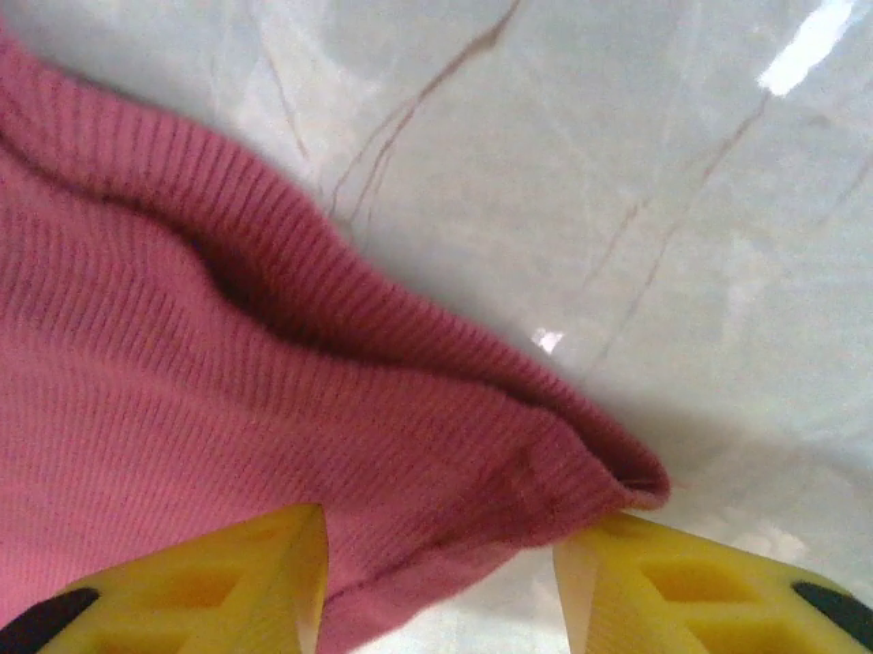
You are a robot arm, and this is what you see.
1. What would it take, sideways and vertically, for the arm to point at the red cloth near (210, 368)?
0.035 m left, 0.031 m up
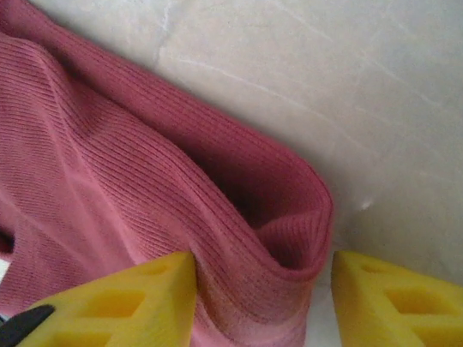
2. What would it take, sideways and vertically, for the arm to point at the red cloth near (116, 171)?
0.042 m left, 0.022 m up
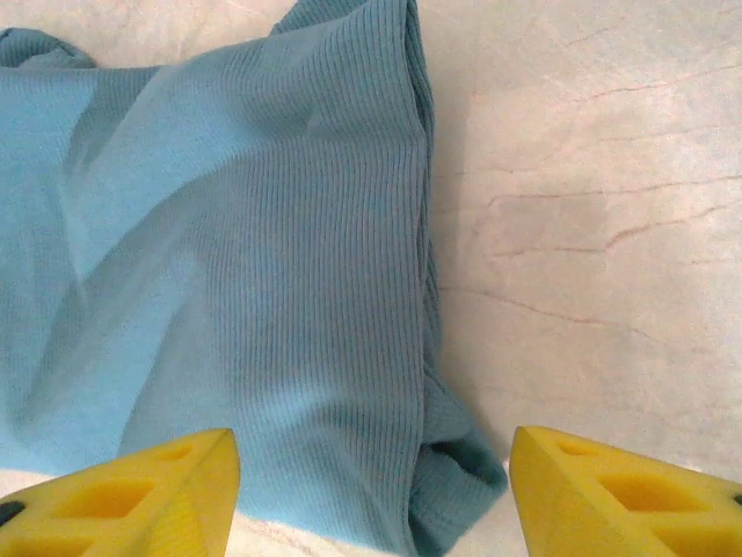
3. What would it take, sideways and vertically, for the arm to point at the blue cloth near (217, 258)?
0.047 m left, 0.017 m up
